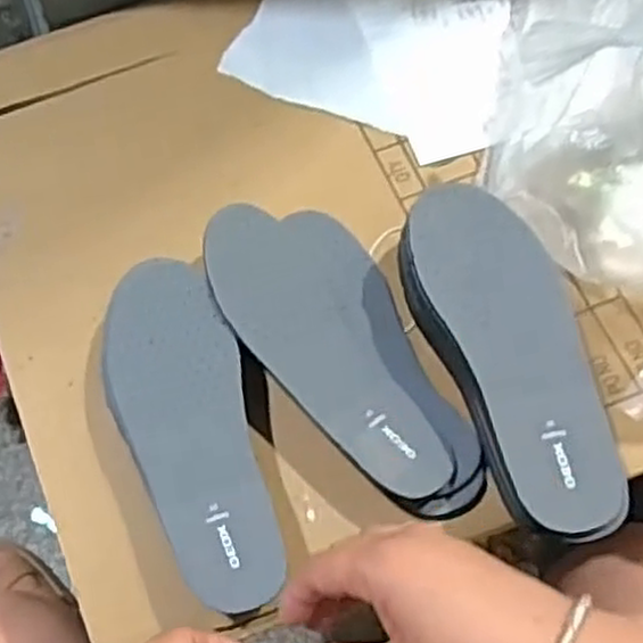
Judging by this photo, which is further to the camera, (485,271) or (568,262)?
(568,262)

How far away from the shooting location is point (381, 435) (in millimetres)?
455

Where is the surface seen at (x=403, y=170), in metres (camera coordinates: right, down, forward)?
(0.049, -0.095, 0.564)

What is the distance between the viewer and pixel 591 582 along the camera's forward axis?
55.5 centimetres

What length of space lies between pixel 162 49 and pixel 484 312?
0.981 ft

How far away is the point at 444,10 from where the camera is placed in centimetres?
61.9

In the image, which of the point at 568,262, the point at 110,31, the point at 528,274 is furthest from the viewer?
the point at 110,31

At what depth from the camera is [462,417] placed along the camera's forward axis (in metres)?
0.48

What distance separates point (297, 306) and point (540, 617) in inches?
9.32

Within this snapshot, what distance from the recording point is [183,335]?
18.15 inches

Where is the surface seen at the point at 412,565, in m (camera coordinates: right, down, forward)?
(0.035, 0.096, 0.321)

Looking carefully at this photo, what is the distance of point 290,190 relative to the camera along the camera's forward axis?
0.56 meters

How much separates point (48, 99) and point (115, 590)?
1.094 feet

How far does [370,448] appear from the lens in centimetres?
44.7

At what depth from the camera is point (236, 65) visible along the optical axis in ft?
1.92

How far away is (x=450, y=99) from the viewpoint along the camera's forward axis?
0.59m

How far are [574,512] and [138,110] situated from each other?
37.4cm

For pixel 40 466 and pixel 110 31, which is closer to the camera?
pixel 40 466

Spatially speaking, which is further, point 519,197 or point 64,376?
point 519,197

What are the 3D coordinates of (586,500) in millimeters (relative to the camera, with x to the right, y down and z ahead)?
(130, 91, 425)

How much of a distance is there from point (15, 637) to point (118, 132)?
350 mm

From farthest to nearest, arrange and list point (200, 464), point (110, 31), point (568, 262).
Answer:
point (110, 31), point (568, 262), point (200, 464)

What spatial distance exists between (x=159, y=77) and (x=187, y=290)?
18.6 centimetres
